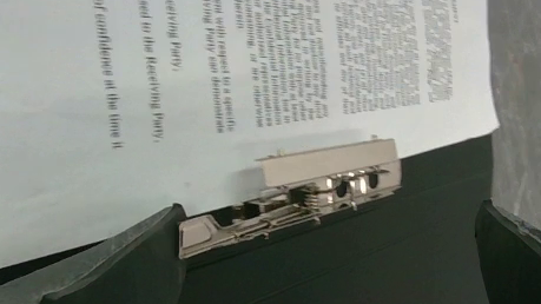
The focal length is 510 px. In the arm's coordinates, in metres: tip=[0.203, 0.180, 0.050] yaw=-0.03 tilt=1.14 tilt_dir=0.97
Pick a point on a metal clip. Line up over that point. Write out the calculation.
Metal clip: at (323, 180)
Spot straight below the gripper: (247, 206)
Error right in the image ≈ 0.035 m
Error up in the image ≈ 0.008 m
Image right, in the arm's axes = (cos(yaw), sin(yaw)) = (cos(-0.03), sin(-0.03)) = (1.000, -0.030)
Image up, in the arm's axes = (-sin(yaw), cos(yaw)) = (0.030, 1.000)
Move = error right × image right + error up × image up = 0.035 × (1.000, -0.030) + 0.008 × (0.030, 1.000) = (0.035, 0.007) m
Target = tip + move = (0.203, 0.180) + (0.035, 0.007) = (0.238, 0.187) m
Length of the move = √(0.035² + 0.007²) = 0.036 m
Lined up to begin with (within 0.02 m)? 0.036 ≥ 0.02, so no
